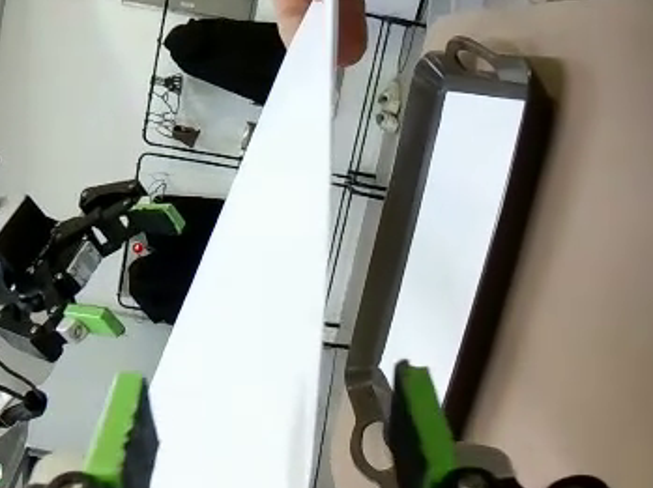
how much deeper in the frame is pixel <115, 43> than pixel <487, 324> 3.67 metres
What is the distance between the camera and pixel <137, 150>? 4.31 metres
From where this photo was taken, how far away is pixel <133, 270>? 4.57 metres
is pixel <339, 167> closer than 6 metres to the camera yes
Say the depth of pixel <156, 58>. 4.17 metres
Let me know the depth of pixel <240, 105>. 4.27 metres
